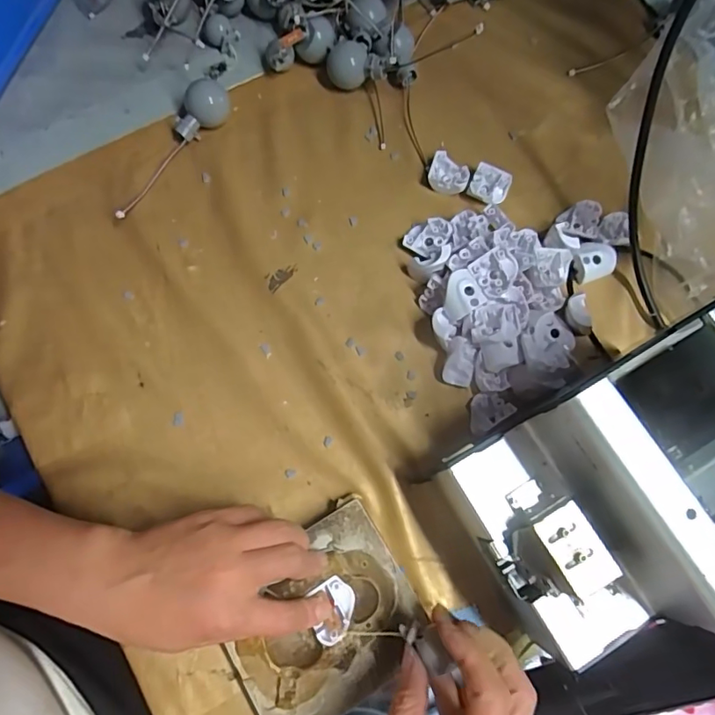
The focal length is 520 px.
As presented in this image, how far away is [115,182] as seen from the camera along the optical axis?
44.7 centimetres

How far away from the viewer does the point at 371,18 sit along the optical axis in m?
0.469

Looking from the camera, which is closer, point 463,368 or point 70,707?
point 70,707

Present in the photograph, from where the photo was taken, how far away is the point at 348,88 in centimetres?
47.7

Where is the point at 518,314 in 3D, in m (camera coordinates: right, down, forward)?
(0.120, -0.032, 0.388)

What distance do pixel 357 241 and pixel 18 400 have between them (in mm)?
288

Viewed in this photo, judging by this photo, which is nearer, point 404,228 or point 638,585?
point 638,585

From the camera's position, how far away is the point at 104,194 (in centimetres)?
44.2

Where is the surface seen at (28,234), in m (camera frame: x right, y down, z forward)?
(-0.272, -0.101, 0.431)

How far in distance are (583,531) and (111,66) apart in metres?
0.550

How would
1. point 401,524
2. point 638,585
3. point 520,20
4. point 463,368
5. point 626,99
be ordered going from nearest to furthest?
point 638,585, point 401,524, point 463,368, point 626,99, point 520,20

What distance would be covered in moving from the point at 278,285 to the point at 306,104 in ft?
0.608

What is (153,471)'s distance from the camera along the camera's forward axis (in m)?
0.374

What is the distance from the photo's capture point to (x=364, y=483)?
36.9cm

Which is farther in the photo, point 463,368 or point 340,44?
point 340,44

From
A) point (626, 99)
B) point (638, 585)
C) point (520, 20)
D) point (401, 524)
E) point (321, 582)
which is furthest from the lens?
point (520, 20)

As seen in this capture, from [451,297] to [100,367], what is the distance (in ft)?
0.890

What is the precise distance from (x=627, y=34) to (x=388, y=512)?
1.723 ft

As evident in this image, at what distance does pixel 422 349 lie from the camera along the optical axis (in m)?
0.406

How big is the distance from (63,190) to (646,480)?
0.480 metres

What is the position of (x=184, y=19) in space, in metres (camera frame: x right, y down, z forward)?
(-0.164, -0.319, 0.491)

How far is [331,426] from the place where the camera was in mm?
380

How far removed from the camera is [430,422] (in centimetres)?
39.2
